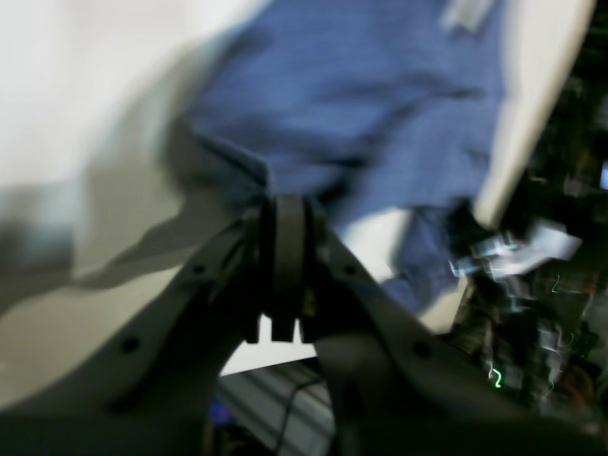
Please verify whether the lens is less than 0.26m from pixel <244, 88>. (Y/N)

Y.

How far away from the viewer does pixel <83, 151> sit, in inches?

5in.

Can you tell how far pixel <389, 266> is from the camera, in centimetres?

34cm.

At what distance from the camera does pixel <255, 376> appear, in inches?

13in.

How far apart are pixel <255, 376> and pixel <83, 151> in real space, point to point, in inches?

10in.

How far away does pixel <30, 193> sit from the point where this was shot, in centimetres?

11cm.

